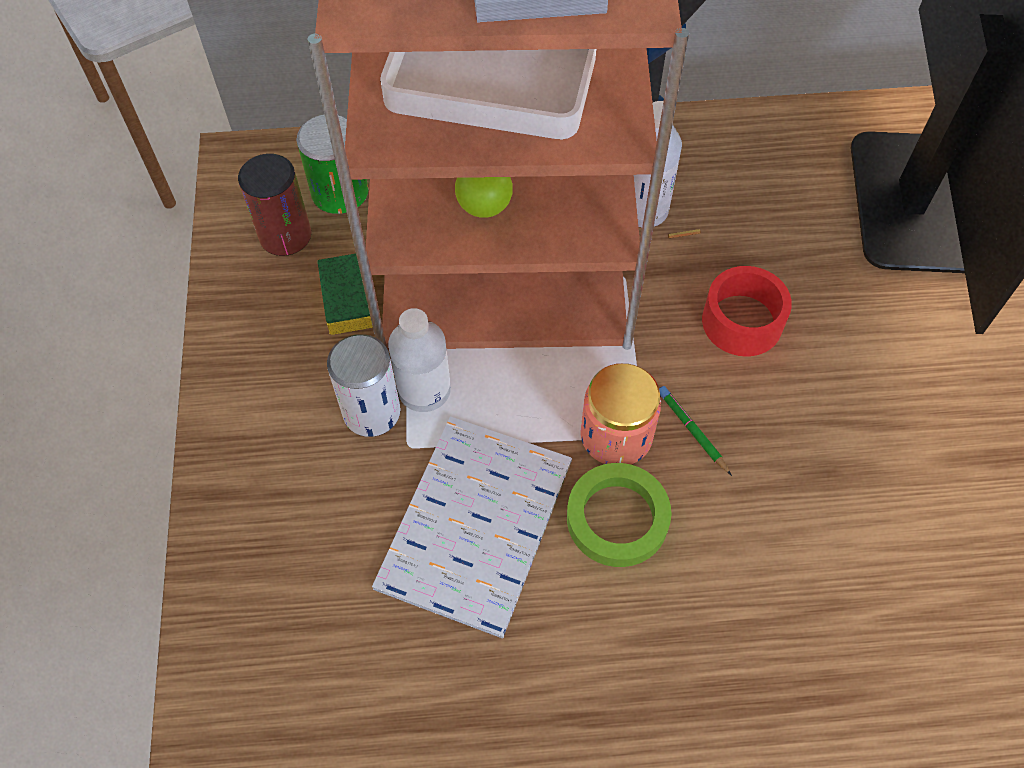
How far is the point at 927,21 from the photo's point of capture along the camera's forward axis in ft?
4.460

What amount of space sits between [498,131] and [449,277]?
12.58 inches

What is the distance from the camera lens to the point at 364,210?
4.429 feet

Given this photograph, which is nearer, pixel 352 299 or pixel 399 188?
pixel 399 188

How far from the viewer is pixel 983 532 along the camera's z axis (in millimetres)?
1134

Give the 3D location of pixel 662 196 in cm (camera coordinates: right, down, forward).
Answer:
(18.4, -22.9, 128.5)

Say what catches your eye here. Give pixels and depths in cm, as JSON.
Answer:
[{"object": "can", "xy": [364, 384], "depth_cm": 108.8}, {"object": "monitor", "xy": [961, 148], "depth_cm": 122.1}]

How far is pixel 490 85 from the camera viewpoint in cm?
100.9

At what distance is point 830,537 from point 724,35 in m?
0.820

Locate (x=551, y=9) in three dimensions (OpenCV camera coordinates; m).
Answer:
(0.031, -0.297, 0.832)

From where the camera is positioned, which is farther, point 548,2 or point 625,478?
point 625,478

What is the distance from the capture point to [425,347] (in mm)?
1109

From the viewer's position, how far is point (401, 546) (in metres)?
1.118

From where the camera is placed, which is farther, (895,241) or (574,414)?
(895,241)

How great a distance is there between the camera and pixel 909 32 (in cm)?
160.3

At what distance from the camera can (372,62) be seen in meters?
1.029

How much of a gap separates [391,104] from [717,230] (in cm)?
51.2

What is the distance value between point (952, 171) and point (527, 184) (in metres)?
0.515
